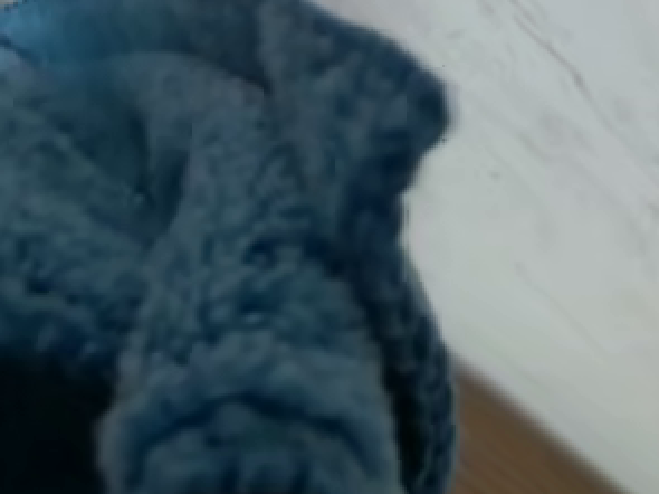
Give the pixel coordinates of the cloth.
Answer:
[68,300]

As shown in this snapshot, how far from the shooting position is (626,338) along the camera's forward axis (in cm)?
33.8

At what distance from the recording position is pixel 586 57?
23.5cm

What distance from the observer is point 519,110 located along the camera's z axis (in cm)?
26.3

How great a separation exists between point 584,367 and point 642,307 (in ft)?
0.216

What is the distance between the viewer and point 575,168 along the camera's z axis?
10.69 inches

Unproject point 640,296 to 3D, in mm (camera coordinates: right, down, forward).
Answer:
(135, 21, 312)

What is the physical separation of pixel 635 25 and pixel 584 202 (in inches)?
3.17

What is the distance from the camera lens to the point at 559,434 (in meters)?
0.418

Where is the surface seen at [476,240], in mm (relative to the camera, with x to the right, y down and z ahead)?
(67, -3, 327)

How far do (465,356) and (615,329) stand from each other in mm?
85

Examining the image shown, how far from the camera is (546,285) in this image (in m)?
0.332

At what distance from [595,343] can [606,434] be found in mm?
93

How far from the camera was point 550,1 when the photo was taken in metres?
0.225

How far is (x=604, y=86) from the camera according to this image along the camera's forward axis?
0.240 metres
